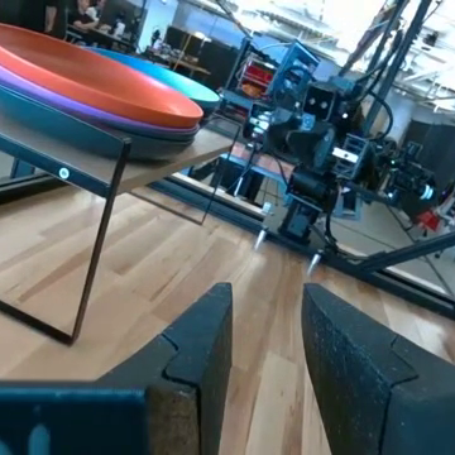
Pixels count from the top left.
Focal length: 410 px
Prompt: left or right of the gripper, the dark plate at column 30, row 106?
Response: To bring the tool in line with the dark plate at column 30, row 106, nudge it left.

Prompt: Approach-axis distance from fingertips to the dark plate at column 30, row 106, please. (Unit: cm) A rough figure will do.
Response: Along where the gripper points, the separation between its tips and the dark plate at column 30, row 106 is 24 cm.

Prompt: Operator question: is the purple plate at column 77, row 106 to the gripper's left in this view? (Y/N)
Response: Y

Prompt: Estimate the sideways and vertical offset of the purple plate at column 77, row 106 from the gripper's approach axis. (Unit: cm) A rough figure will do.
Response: The in-plane displacement from the gripper axis to the purple plate at column 77, row 106 amounts to 14 cm left and 4 cm up.

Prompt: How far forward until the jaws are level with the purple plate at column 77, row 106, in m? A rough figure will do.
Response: In the pointing direction, the distance still to close between the jaws and the purple plate at column 77, row 106 is 0.25 m.

